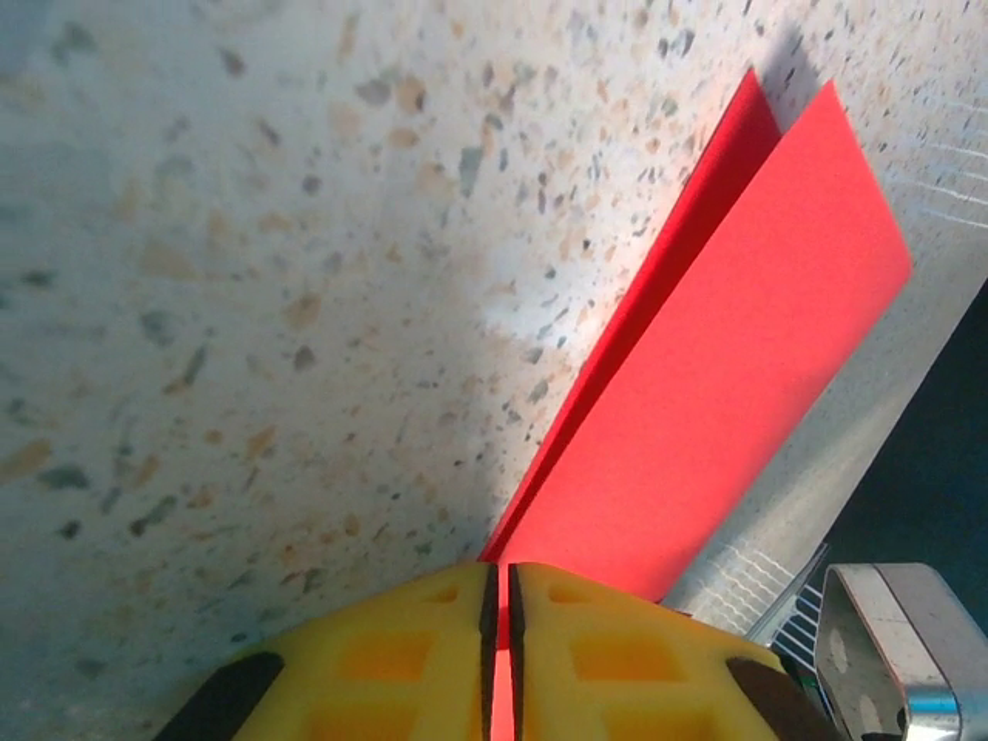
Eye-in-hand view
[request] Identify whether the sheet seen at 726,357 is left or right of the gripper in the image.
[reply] Right.
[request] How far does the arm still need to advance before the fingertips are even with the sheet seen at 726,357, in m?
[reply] Close to 0.041 m.
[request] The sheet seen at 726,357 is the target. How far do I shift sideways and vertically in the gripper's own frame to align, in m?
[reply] Shift 0.044 m right and 0.021 m up.
